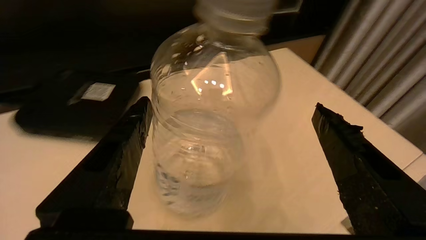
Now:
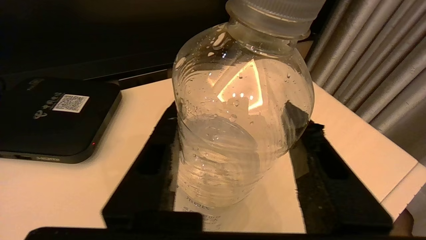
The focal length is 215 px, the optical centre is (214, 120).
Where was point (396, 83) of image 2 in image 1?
[408, 78]
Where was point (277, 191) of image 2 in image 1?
[280, 173]
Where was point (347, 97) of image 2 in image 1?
[358, 91]
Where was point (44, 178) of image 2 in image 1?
[77, 156]
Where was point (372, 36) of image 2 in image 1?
[386, 29]
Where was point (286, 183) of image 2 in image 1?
[289, 167]
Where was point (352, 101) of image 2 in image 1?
[363, 95]
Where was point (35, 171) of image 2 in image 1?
[69, 149]
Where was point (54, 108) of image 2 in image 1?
[83, 96]
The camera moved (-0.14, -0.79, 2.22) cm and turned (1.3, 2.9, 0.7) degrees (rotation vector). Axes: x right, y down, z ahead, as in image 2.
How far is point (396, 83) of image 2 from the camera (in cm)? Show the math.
In image 1: (408, 78)
Lens distortion: small
With the camera's turn undone = (408, 78) rotated by (-1.3, -2.9, -0.7) degrees = (388, 83)
Shift in x = 388 - 396 = -8 px, too small to triangulate
Estimated depth ≈ 55.6 cm
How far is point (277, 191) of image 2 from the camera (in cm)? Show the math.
In image 1: (280, 173)
Lens distortion: small
With the camera's turn undone = (280, 173) rotated by (-1.3, -2.9, -0.7) degrees = (269, 177)
Shift in y = 177 - 191 = -14 px
Pixels from centre = 177 - 120 = 57 px
Depth = (focal length × move down - pixels from centre × move ahead) / shift = (215 × (-0.79) - 57 × 2.22) / (-14) = (-169.85 - 126.54) / (-14) = -296.39 / (-14) = 21.2 cm
